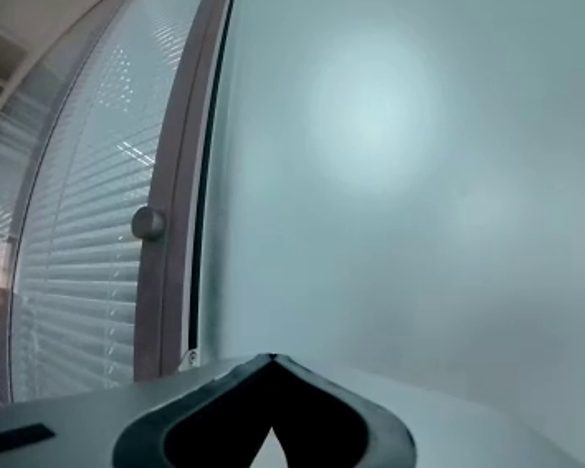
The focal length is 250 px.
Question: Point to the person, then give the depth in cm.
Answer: The camera can't see the person from here.

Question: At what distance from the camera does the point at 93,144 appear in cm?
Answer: Approx. 31.2 cm

